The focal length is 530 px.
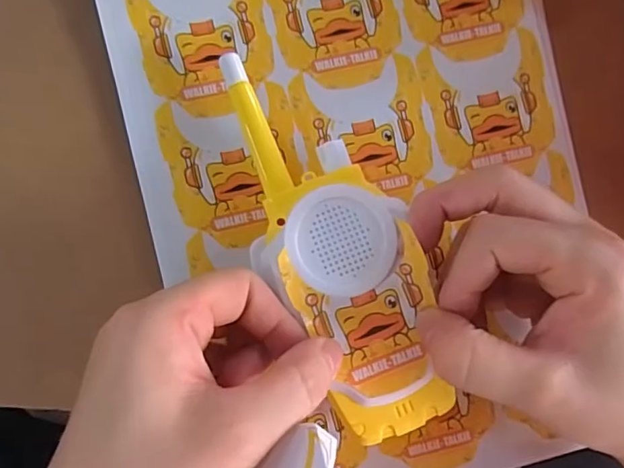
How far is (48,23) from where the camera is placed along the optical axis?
237mm

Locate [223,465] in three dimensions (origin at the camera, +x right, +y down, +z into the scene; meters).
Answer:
(-0.026, 0.068, 0.155)

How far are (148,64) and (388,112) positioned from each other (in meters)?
0.111

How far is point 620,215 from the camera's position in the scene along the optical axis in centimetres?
25.9

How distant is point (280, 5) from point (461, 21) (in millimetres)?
86

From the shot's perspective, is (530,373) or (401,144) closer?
(530,373)

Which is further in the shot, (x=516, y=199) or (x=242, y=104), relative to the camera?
(x=242, y=104)

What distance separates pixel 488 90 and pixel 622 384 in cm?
14.0

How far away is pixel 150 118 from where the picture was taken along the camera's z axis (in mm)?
236

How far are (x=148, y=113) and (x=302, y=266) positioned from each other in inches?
3.92

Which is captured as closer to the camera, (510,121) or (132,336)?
(132,336)

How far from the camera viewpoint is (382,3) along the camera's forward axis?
24.9cm

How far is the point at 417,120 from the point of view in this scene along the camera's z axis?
0.246 m

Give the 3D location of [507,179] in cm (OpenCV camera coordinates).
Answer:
(7.2, -2.0, 19.7)

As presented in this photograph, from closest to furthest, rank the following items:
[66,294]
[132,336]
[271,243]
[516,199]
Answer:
[132,336] < [516,199] < [271,243] < [66,294]

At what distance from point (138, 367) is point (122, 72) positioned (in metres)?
0.138

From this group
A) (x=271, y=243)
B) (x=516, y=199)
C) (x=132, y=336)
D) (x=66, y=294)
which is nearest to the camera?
(x=132, y=336)

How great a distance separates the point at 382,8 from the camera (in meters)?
0.249

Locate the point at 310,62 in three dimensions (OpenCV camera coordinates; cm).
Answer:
(0.0, -7.9, 24.5)

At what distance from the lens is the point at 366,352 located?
0.685ft

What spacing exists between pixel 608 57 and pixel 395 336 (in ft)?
0.587

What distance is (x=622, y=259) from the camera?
17.5 centimetres

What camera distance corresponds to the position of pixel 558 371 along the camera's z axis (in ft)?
0.583
